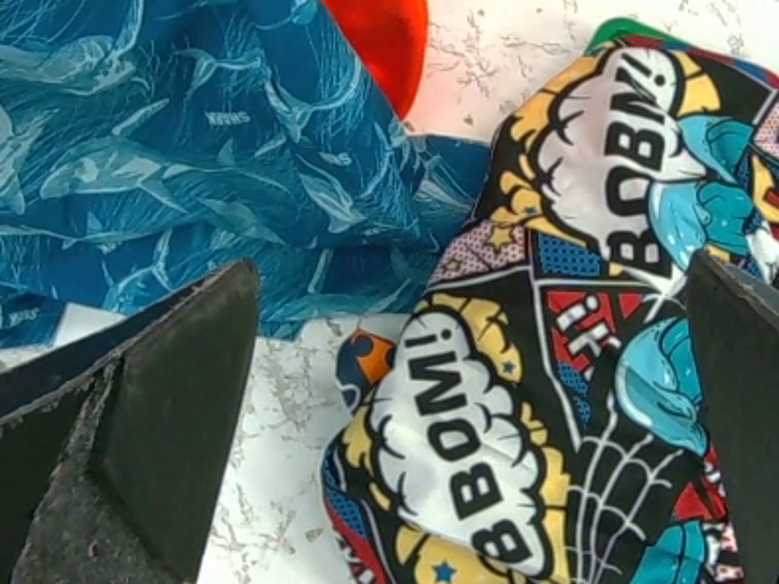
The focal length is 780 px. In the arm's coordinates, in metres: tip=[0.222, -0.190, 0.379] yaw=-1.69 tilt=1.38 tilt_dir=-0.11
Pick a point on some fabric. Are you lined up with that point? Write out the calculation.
Fabric: pixel (521, 482)
Spot straight below the gripper: (503, 468)
Gap right in the image: about 0.009 m
Gap up in the image: about -0.005 m
Image right, in the arm's axes = (cos(yaw), sin(yaw)) = (cos(-1.69), sin(-1.69)) = (-0.119, -0.993)
Image up, in the arm's axes = (-sin(yaw), cos(yaw)) = (0.993, -0.119)
Move = gap right * image right + gap up * image up = 0.009 * (-0.119, -0.993) + (-0.005) * (0.993, -0.119) = (-0.006, -0.008) m
New position = tip + move = (0.222, -0.190) + (-0.006, -0.008) = (0.216, -0.198) m
Length of the move = sqrt((-0.006)^2 + (-0.008)^2) = 0.010 m
Lined up (within 0.02 m)? 0.010 < 0.02, so yes
